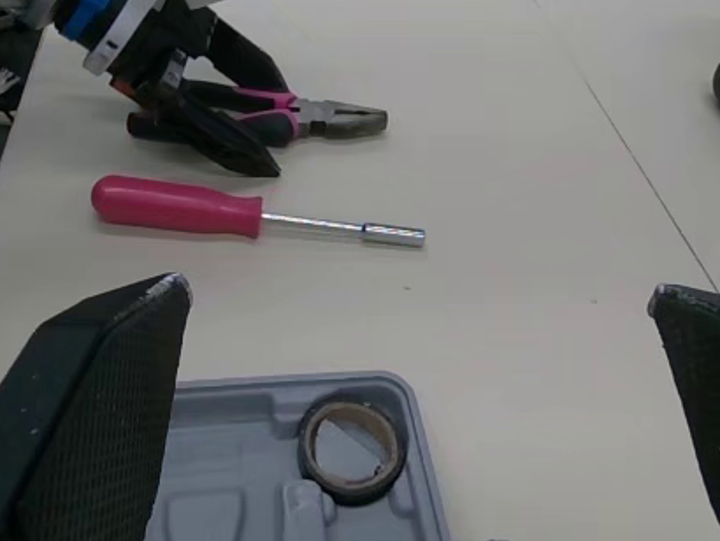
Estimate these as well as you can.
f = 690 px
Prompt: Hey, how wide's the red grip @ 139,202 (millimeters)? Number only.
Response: 22

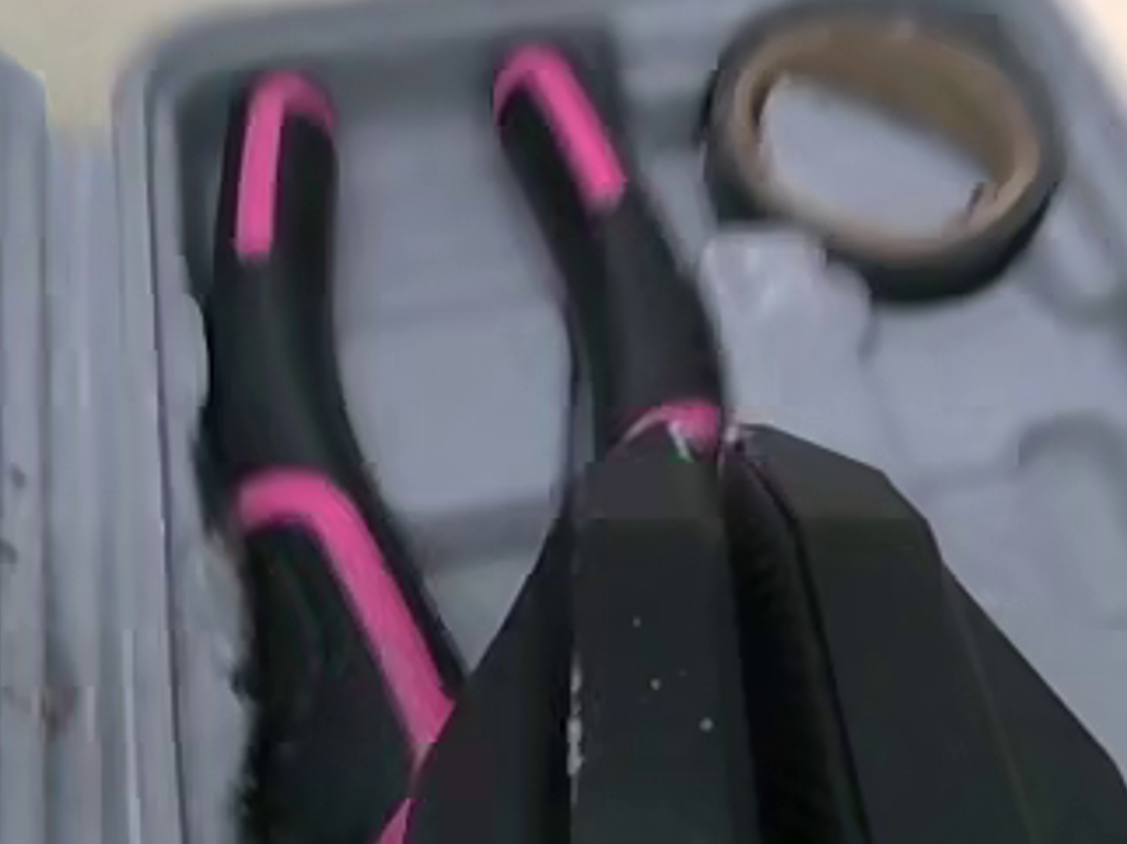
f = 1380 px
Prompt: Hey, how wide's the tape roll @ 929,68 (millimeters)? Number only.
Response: 44

